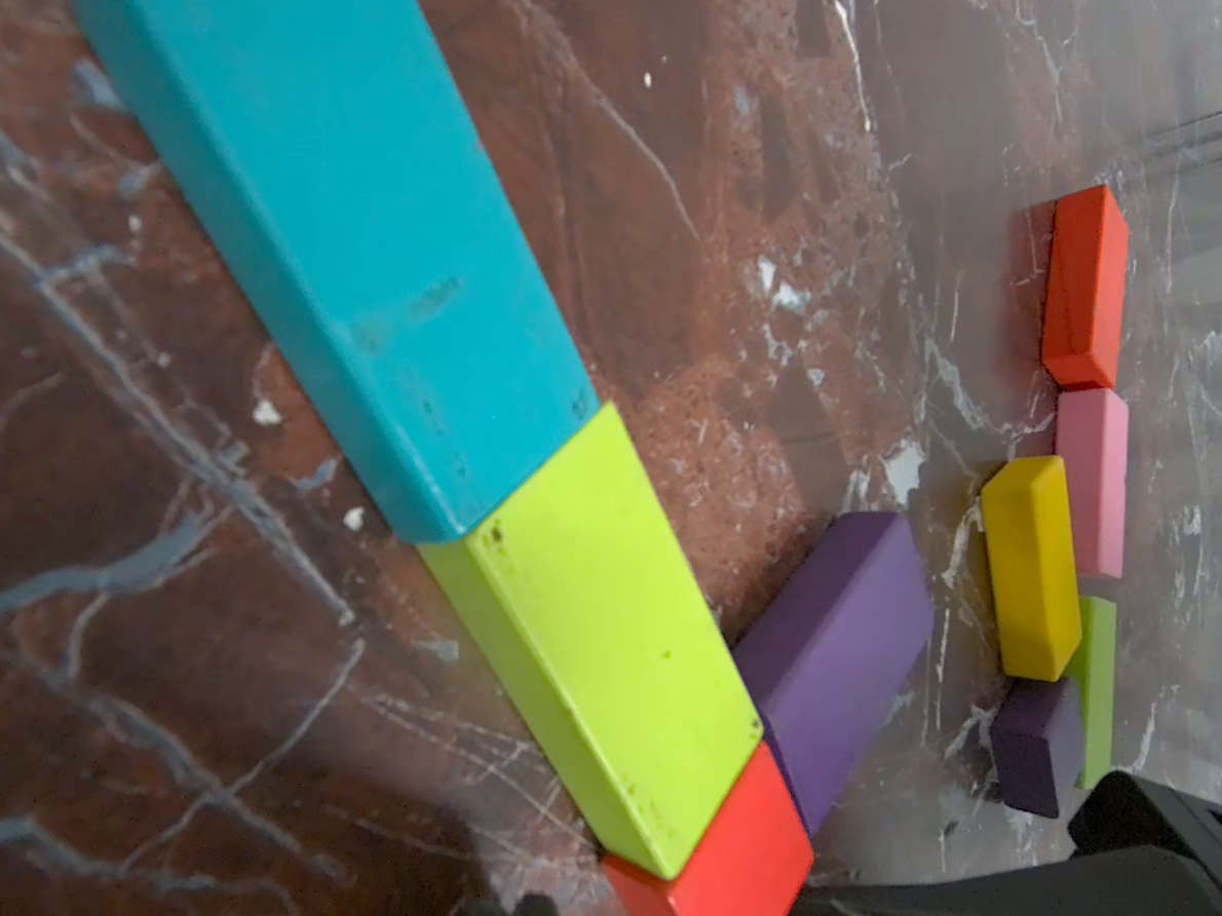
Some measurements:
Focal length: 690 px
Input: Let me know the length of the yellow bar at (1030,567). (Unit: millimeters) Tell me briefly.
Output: About 64 millimeters, I think.
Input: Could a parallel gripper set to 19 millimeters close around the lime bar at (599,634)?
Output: no
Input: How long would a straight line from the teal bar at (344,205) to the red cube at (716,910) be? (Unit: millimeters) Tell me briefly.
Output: Around 105 millimeters.
